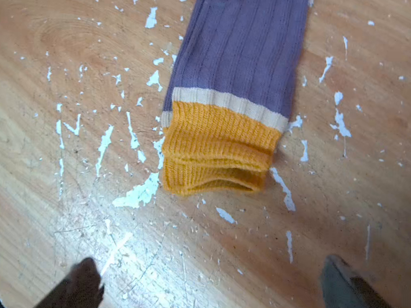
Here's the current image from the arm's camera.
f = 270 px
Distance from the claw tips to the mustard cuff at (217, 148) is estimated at 9.8cm.
